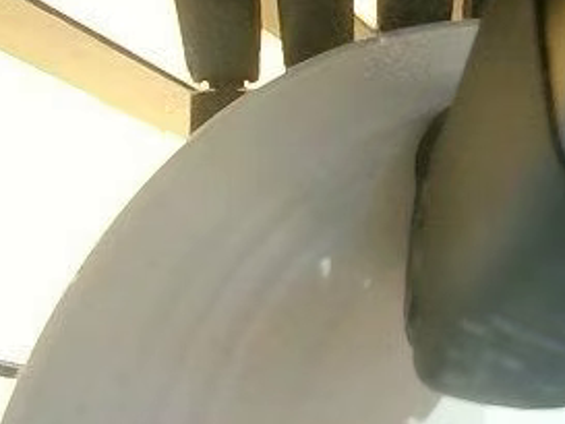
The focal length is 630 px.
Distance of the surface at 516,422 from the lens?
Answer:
0.119 m
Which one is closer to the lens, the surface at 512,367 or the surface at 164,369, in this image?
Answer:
The surface at 512,367
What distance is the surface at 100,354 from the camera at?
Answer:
0.104 m
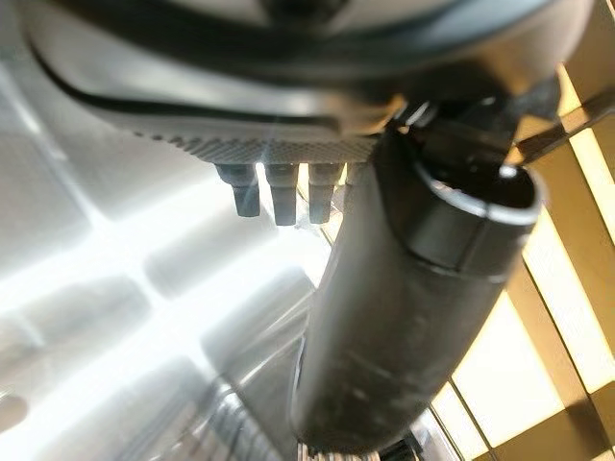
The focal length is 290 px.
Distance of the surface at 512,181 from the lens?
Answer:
0.052 m
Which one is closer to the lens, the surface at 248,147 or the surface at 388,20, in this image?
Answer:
The surface at 388,20
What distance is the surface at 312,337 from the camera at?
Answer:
0.074 m
